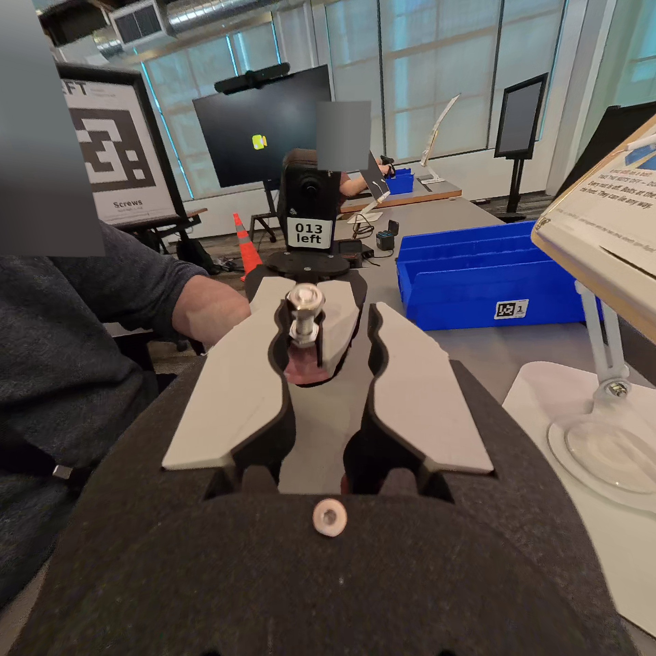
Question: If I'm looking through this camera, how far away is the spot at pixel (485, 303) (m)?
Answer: I'd estimate 0.396 meters.

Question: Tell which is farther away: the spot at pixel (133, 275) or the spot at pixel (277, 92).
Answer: It would be the spot at pixel (277, 92).

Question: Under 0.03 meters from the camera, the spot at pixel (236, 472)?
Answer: Nope.

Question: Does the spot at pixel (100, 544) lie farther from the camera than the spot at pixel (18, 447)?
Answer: Nope.

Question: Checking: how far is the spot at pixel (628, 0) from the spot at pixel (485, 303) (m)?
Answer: ~5.426 meters

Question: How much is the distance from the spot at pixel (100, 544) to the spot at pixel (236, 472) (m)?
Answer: Close to 0.025 meters.

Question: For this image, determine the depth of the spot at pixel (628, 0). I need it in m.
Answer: 3.043 meters.

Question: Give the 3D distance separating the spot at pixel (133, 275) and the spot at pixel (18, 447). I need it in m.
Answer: About 0.220 meters, straight-line.

